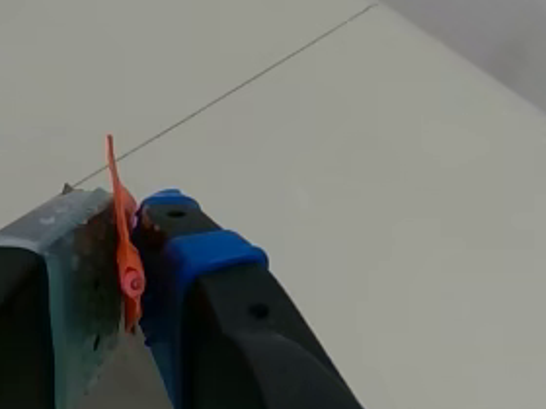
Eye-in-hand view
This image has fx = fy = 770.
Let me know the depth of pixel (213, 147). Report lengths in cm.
37.7
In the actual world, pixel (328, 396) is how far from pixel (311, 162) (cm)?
32.0
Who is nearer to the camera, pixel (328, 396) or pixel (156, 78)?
pixel (328, 396)
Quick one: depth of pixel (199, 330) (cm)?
9.9
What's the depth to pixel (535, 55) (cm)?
61.7
